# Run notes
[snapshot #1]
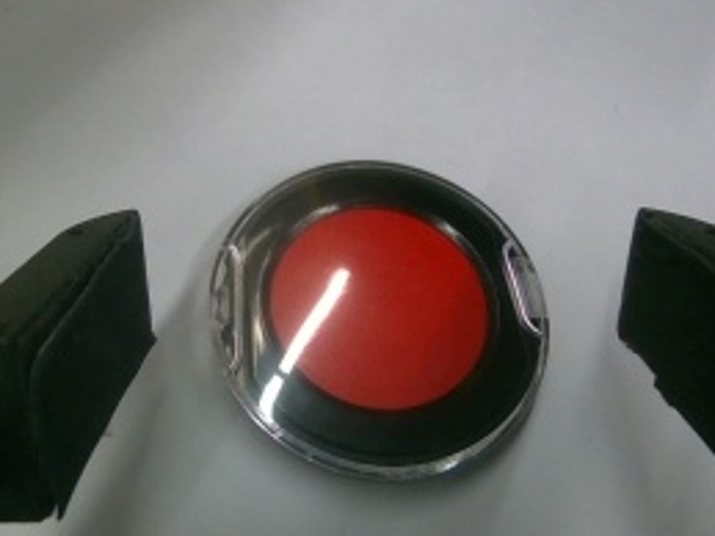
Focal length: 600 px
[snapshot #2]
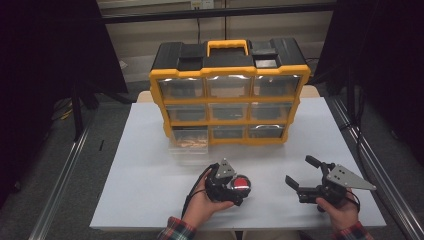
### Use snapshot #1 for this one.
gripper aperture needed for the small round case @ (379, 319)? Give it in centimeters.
6 centimetres

